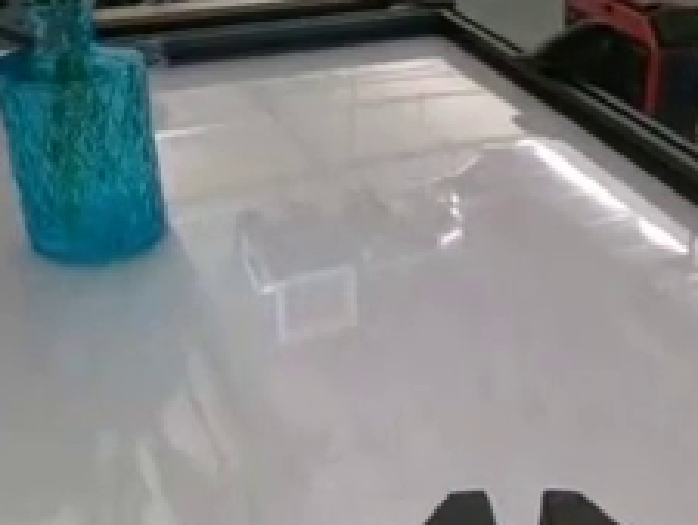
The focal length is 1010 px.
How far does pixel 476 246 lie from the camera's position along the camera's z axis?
47.4 cm

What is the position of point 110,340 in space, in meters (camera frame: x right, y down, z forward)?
(-0.093, 0.031, 0.400)

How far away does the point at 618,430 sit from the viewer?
347mm

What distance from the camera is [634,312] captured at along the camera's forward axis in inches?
16.47

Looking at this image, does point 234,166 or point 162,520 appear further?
point 234,166

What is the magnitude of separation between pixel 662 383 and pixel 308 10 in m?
0.501

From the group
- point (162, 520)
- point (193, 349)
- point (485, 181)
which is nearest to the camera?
point (162, 520)

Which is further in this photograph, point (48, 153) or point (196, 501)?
point (48, 153)

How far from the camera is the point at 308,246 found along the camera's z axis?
0.474m

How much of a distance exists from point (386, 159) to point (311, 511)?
28.8 cm

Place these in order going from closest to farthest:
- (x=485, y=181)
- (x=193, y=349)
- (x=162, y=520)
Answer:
(x=162, y=520), (x=193, y=349), (x=485, y=181)

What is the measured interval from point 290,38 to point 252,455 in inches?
18.48

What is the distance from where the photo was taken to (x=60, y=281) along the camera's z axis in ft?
1.457

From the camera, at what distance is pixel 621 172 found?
0.548 metres

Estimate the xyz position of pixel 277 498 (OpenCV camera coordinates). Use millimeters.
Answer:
(-22, 75, 315)

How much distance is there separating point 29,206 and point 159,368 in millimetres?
124

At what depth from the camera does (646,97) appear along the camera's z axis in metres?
2.646

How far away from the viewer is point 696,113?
2.673 m

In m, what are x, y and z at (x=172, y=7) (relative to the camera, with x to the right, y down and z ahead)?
(-0.130, -0.188, 0.784)

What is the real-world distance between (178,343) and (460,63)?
0.381 meters

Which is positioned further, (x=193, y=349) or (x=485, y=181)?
(x=485, y=181)

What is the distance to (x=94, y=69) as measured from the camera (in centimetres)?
44.2

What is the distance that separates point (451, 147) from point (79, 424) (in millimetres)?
297
